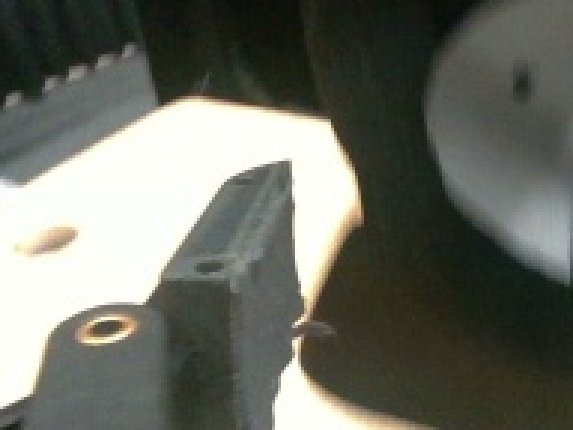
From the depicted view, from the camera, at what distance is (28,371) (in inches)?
16.06

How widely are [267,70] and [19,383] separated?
1.21m

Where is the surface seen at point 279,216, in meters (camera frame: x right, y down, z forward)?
(-0.001, 0.000, 0.093)

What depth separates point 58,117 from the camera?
7.716 ft

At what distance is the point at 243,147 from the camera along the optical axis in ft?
2.02

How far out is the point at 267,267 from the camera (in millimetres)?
86

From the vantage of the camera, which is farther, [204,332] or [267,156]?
[267,156]

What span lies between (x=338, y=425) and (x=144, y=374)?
0.946 feet

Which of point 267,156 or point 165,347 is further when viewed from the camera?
point 267,156

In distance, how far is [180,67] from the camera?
1637 mm

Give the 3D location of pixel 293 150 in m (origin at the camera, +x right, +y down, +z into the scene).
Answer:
(0.009, -0.059, 0.597)

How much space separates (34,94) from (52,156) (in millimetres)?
522

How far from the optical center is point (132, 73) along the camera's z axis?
2.63 meters

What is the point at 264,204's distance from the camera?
0.09 metres

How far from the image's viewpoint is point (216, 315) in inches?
3.00

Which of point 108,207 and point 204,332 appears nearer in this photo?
point 204,332

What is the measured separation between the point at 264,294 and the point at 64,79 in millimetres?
2656

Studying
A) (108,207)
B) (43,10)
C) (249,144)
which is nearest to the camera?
(108,207)

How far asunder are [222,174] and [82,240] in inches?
4.95

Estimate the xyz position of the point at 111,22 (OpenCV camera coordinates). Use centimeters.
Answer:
(-67.3, -75.9, 265.2)

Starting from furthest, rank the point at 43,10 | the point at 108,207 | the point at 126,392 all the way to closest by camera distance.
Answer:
1. the point at 43,10
2. the point at 108,207
3. the point at 126,392

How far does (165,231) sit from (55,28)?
86.67 inches

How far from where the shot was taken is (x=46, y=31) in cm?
244.7
